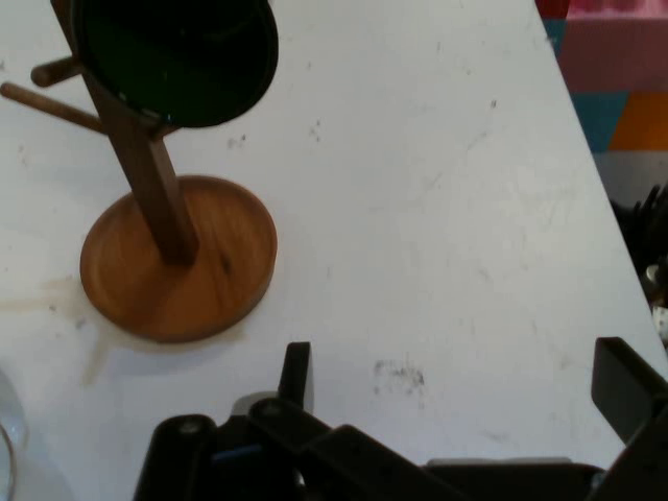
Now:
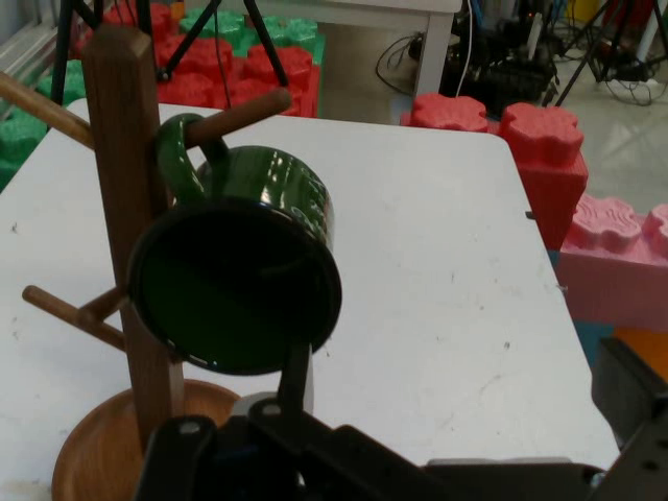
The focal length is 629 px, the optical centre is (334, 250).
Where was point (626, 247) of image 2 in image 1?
[637, 3]
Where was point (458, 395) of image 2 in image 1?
[446, 156]
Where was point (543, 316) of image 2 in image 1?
[531, 71]
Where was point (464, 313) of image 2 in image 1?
[451, 80]
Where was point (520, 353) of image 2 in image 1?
[507, 109]
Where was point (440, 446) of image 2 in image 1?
[430, 202]
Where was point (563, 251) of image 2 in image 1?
[569, 17]
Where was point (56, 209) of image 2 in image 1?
[36, 41]
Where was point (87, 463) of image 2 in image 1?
[108, 255]
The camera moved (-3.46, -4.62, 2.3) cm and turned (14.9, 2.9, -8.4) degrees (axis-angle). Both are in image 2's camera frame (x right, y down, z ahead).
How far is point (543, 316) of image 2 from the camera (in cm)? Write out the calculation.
Match in image 1: (531, 71)
Lens distortion: small
Without the rotation = (531, 71) rotated by (-14.9, -2.9, 8.4) degrees = (502, 267)
Disparity in y = 267 - 316 = -49 px
Pixels from centre = 267 - 250 = 17 px
Depth = (focal length * move down - pixels from centre * move ahead) / disparity = (629 * (-4.62) - 17 * 2.3) / (-49) = (-2905.98 - 39.1) / (-49) = -2945.08 / (-49) = 60.1 cm
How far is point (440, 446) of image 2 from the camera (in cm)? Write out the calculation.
Match in image 1: (430, 202)
Lens distortion: small
Without the rotation = (430, 202) rotated by (-14.9, -2.9, 8.4) degrees = (393, 379)
Disparity in y = 379 - 446 = -67 px
Pixels from centre = 379 - 250 = 129 px
Depth = (focal length * move down - pixels from centre * move ahead) / disparity = (629 * (-4.62) - 129 * 2.3) / (-67) = (-2905.98 - 296.7) / (-67) = -3202.68 / (-67) = 47.8 cm
